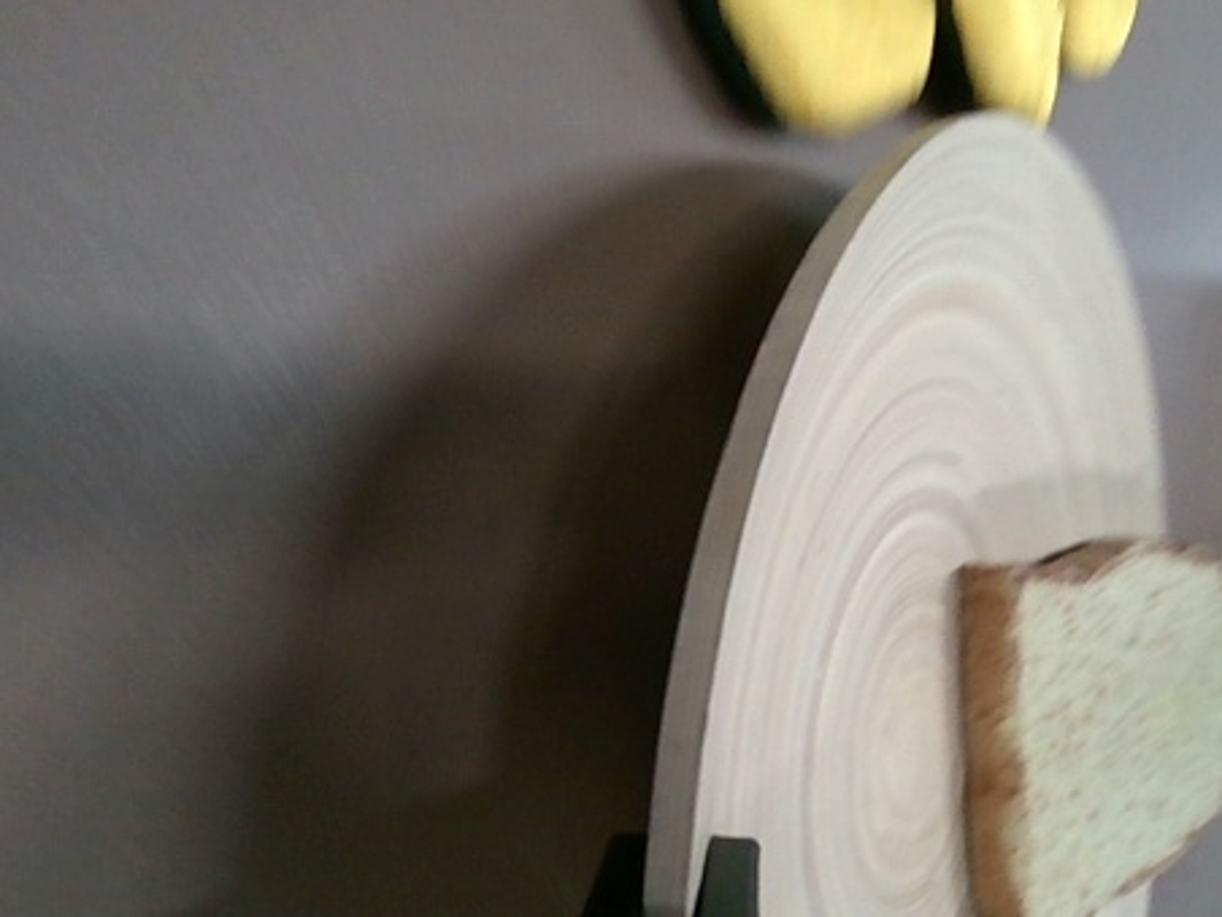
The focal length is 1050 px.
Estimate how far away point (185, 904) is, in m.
0.150
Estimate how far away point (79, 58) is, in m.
0.133
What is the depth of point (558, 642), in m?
0.202
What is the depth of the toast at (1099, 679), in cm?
30.2
